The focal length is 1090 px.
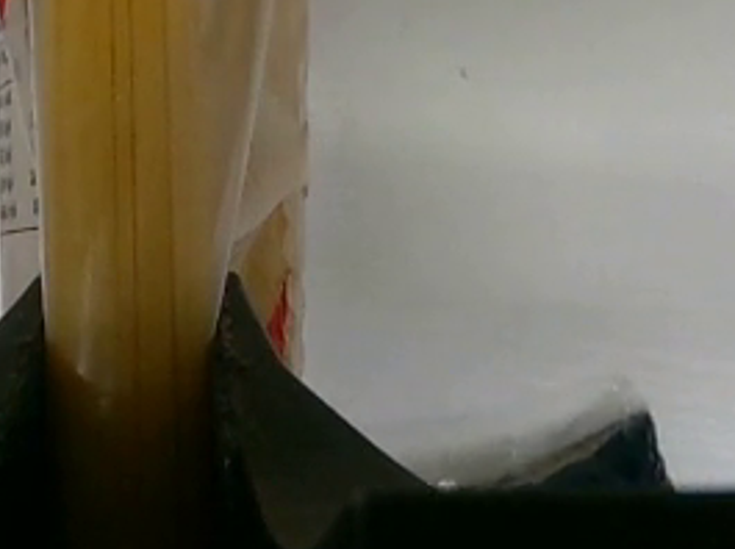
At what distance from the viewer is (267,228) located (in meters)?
0.155

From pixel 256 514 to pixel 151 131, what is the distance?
78 mm

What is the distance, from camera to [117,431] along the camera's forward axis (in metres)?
0.103

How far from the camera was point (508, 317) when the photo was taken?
1.085ft

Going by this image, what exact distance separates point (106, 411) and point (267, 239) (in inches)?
2.15

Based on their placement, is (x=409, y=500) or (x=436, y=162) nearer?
(x=409, y=500)

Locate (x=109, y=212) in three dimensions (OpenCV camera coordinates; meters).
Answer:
(-0.026, -0.006, 0.106)

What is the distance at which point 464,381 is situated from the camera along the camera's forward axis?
33.0 cm

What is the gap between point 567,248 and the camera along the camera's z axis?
33.2 cm

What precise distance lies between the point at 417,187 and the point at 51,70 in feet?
0.722

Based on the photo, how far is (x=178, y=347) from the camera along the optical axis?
10.8cm

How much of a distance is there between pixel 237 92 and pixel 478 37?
0.213 meters

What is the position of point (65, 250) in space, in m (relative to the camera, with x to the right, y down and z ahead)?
(-0.030, -0.002, 0.107)

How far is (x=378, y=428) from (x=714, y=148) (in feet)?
0.419

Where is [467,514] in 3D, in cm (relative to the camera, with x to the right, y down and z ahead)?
(0.3, 0.7, 3.6)

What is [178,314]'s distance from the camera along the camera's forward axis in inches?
4.27

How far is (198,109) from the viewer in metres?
0.110

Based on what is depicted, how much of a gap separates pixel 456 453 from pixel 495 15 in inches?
5.04

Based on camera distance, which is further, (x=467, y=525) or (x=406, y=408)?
(x=406, y=408)

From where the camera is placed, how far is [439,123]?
32.3cm
